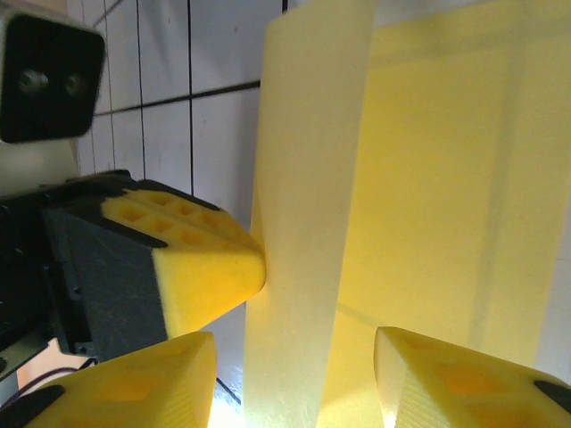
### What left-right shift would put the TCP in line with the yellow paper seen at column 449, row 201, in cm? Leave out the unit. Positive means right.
5.1

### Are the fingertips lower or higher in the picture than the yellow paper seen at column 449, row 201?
lower

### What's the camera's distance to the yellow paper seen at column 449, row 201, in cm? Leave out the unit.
11.3

